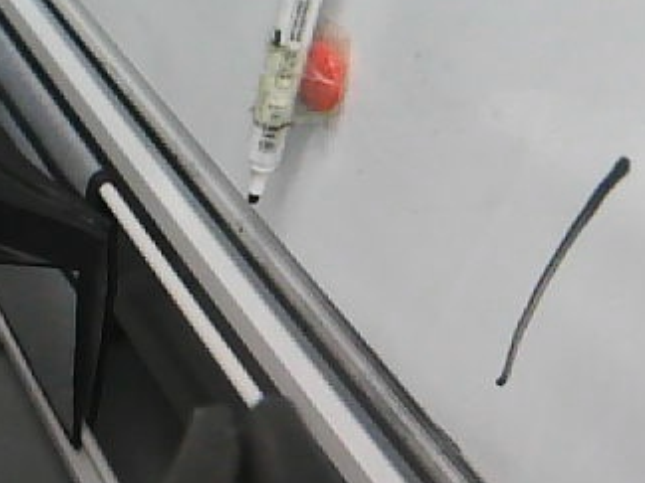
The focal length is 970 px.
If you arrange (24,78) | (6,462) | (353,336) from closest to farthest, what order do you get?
(353,336) < (24,78) < (6,462)

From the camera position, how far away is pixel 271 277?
0.447m

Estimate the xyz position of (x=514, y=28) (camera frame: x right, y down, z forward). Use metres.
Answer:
(0.057, -0.063, 0.292)

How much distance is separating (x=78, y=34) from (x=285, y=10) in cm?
31.1

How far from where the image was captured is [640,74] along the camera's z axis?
26.2 cm

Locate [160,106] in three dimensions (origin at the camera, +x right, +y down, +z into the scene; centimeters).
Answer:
(-8.6, -7.1, 50.8)

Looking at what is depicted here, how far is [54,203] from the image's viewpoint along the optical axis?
377 mm

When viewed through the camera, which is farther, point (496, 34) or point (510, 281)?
point (510, 281)

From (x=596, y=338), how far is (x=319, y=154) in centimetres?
14.2

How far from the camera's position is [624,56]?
264 mm

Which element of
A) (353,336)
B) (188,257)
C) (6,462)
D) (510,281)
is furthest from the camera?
(6,462)

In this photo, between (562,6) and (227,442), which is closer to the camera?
(227,442)

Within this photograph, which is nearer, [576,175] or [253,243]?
[576,175]

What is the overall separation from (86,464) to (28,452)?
550mm

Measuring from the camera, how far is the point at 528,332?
12.69 inches

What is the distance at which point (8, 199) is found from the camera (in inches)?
14.32

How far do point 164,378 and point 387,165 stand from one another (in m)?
0.310

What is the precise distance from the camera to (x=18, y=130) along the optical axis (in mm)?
703

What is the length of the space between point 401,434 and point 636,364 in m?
0.125

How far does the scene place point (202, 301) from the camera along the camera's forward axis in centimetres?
54.2

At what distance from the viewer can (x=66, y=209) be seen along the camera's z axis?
380mm

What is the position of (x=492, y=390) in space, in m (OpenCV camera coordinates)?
(0.058, 0.051, 0.344)

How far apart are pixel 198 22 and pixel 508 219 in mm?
202
